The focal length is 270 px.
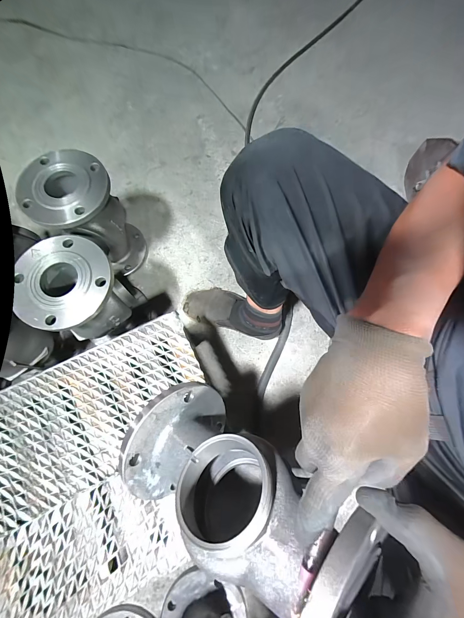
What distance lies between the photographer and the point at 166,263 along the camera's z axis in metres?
0.793

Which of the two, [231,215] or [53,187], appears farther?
[53,187]

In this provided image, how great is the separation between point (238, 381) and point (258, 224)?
479 mm

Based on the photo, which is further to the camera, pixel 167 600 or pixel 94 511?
pixel 167 600

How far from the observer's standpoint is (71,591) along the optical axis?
1.393 feet

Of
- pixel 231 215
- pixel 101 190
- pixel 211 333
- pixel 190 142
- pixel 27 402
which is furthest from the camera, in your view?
pixel 190 142

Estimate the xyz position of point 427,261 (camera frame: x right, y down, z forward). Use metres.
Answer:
(0.162, -0.040, 0.226)

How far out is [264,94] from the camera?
1.036 m

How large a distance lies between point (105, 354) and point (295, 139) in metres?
0.476

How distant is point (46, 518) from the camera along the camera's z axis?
45.3cm

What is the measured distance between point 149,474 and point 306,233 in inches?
15.05

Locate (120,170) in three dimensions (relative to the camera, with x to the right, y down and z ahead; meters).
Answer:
(-0.370, -0.460, 0.903)

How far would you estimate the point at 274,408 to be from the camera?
68.1 cm

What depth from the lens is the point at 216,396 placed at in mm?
436

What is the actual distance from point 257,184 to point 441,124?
143.5 cm

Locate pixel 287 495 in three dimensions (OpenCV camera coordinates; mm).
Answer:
(56, 187, 271)

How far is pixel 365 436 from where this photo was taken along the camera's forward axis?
7.35 inches

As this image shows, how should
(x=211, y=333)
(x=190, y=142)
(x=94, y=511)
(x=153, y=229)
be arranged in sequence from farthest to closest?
(x=190, y=142) > (x=153, y=229) > (x=211, y=333) > (x=94, y=511)

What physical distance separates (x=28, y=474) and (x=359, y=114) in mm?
1460

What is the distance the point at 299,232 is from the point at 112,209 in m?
0.509

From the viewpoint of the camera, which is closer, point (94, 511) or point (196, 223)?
point (94, 511)

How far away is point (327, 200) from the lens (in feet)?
0.983

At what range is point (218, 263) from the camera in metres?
0.798
